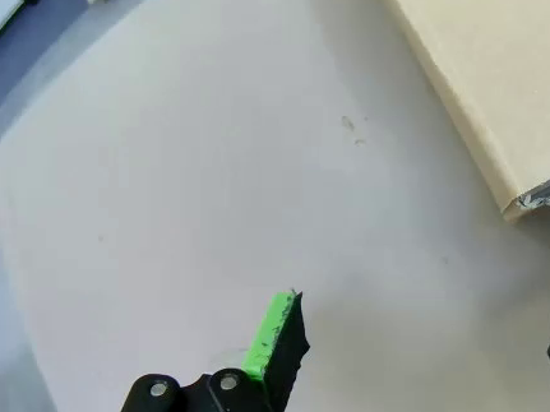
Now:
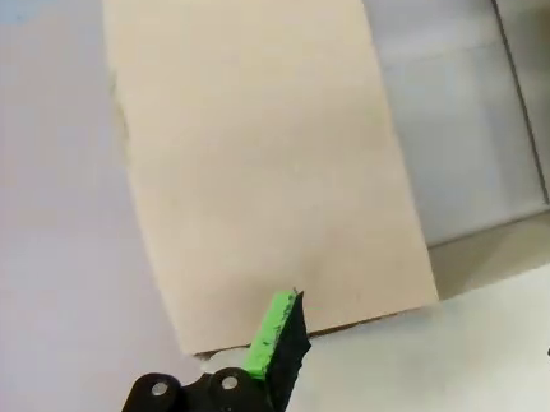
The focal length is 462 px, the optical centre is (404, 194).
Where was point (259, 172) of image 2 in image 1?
out of view
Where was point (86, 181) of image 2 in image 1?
[264, 131]
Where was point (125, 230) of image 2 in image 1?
[329, 174]
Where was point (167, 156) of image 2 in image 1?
out of view
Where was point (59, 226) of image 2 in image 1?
[231, 196]
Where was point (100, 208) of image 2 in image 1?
[288, 157]
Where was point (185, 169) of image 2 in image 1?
out of view
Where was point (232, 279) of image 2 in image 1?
out of view
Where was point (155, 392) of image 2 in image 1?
on the gripper
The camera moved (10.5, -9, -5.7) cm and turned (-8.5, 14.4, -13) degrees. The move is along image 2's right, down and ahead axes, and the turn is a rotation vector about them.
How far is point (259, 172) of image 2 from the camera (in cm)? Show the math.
Same point in image 1: out of view, so can't triangulate
Estimated depth ≈ 19.3 cm
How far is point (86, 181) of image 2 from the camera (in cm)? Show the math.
Same point in image 1: (264, 131)
Lens distortion: too large to triangulate
Estimated depth ≈ 28.5 cm
